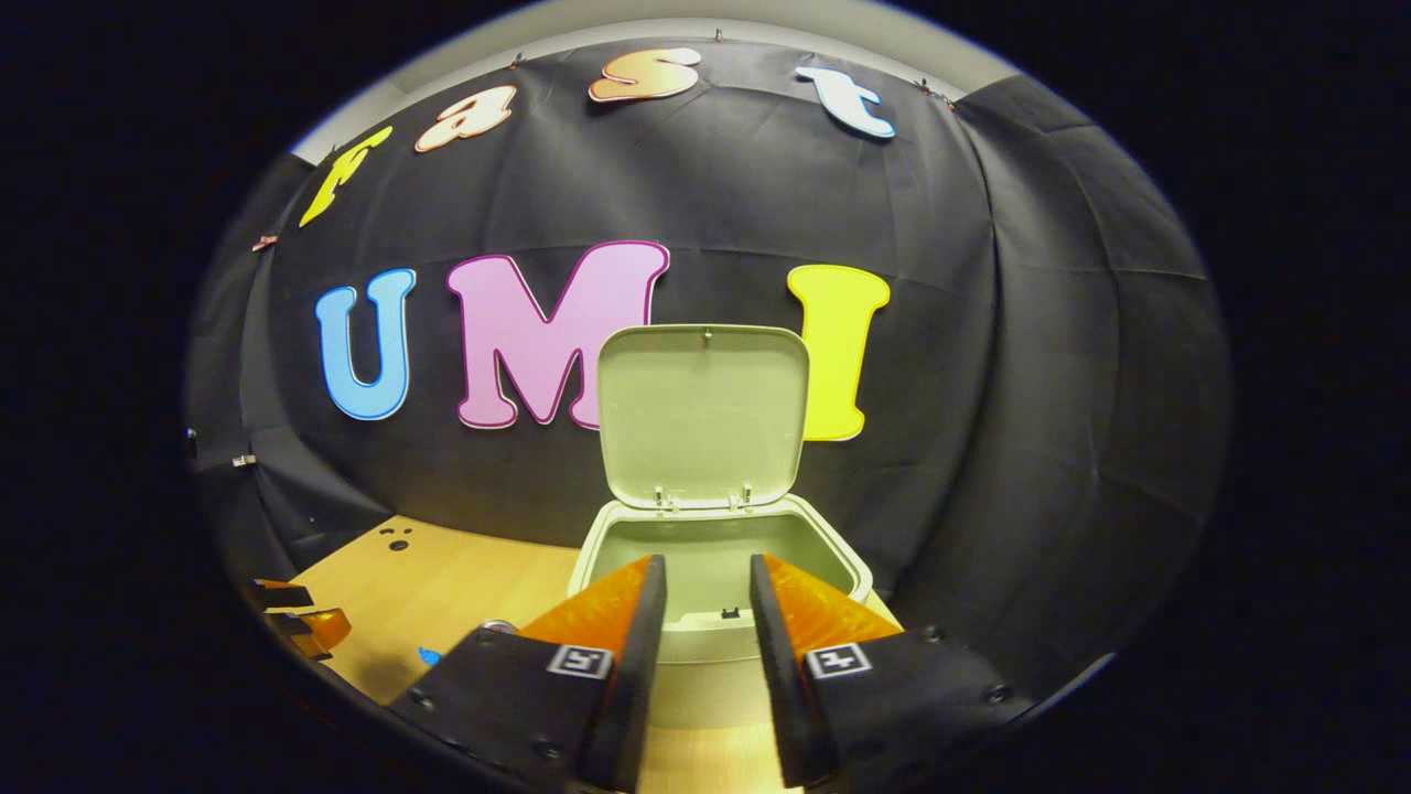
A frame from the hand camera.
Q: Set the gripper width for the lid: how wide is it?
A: The lid is roughly 19.0 cm across.
